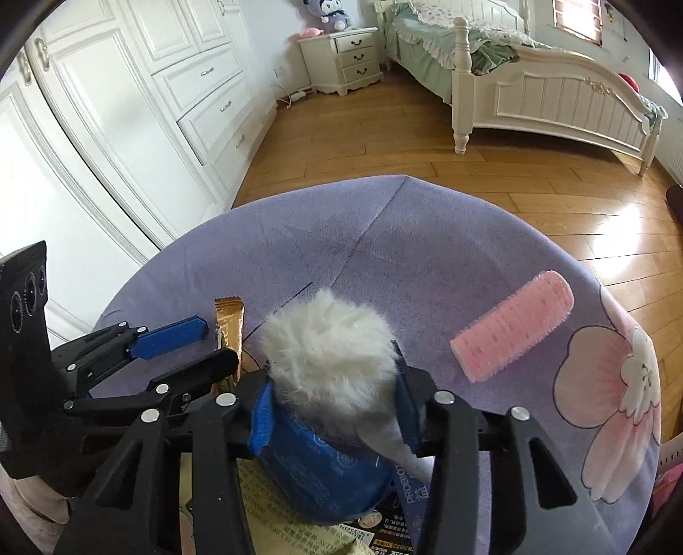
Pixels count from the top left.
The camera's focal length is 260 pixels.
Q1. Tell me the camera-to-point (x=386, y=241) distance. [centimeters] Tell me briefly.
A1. The depth of point (x=386, y=241) is 17.1 cm.

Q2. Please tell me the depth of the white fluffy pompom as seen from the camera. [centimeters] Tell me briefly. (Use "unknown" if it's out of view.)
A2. The range from the camera to the white fluffy pompom is 10.3 cm.

